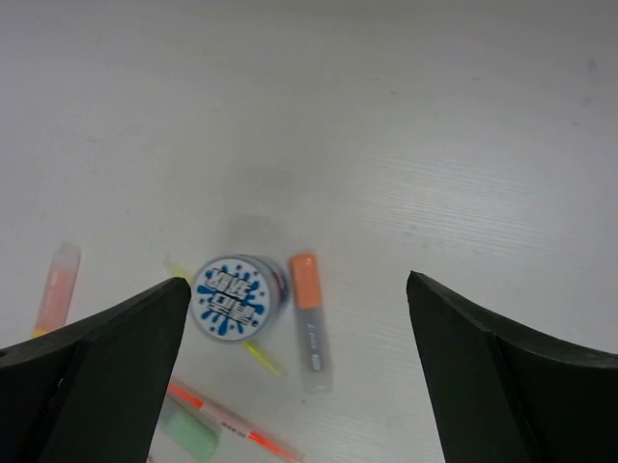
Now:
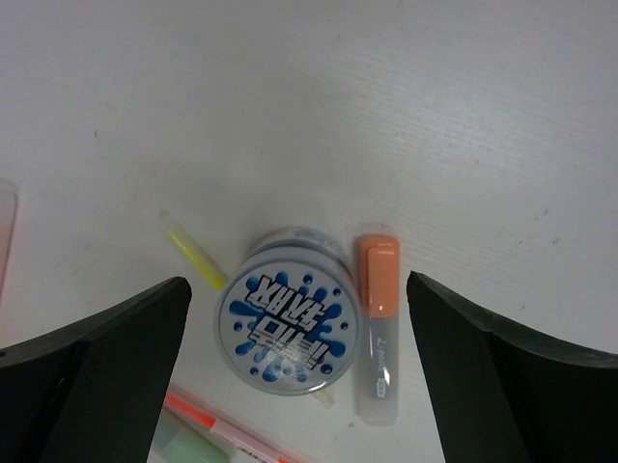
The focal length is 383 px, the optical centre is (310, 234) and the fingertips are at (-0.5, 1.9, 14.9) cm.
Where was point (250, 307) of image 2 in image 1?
[208, 288]
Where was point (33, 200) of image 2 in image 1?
[89, 256]
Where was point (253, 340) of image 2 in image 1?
[210, 308]
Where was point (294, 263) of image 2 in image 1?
[232, 259]
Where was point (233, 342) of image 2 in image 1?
[199, 312]
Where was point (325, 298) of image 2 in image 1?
[249, 278]
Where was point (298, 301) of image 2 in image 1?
[234, 281]
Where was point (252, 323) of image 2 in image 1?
[209, 298]
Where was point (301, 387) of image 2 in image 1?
[241, 337]
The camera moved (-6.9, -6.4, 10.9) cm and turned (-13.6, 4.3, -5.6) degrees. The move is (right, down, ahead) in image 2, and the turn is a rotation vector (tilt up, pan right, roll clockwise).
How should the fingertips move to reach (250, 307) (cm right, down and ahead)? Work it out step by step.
In image 1: (208, 288)
Lens distortion: small
With the camera's turn undone = (208, 288) rotated by (13.6, -4.3, 5.6) degrees = (176, 185)
Shift in y = 185 − 307 = -122 px
Pixels from centre = 185 − 234 = -49 px
Depth = (focal length × move down − pixels from centre × move ahead) ÷ shift = (383 × (-6.4) − (-49) × 10.9) ÷ (-122) = (-2451.2 − (-534.1)) ÷ (-122) = -1917.1 ÷ (-122) = 15.7 cm
Right of the camera = (x − centre x) × depth ÷ focal length = (250 − 310) × 15.7 ÷ 383 = -2.5 cm
Down from the camera = (y − centre y) × depth ÷ focal length = (307 − 234) × 15.7 ÷ 383 = 3.0 cm
Offset = (right, down, depth) − fingertips = (-2.5, 3.0, 15.7) − (-0.5, 1.9, 14.9) = (-2.0, 1.1, 0.8) cm
Between the fingers? maybe
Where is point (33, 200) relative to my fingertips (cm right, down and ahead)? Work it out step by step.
In image 1: (89, 256)
Lens distortion: small
With the camera's turn undone = (89, 256) rotated by (13.6, -4.3, 5.6) degrees = (47, 138)
Shift in y = 138 − 200 = -62 px
Pixels from centre = 138 − 234 = -96 px
Depth = (focal length × move down − pixels from centre × move ahead) ÷ shift = (383 × (-6.4) − (-96) × 10.9) ÷ (-62) = (-2451.2 − (-1046.4)) ÷ (-62) = -1404.8 ÷ (-62) = 22.7 cm
Right of the camera ≈ -16.7 cm
Down from the camera ≈ -2.0 cm
Offset = (right, down, depth) − fingertips = (-16.7, -2.0, 22.7) − (-0.5, 1.9, 14.9) = (-16.2, -3.9, 7.8) cm
Between the fingers? no
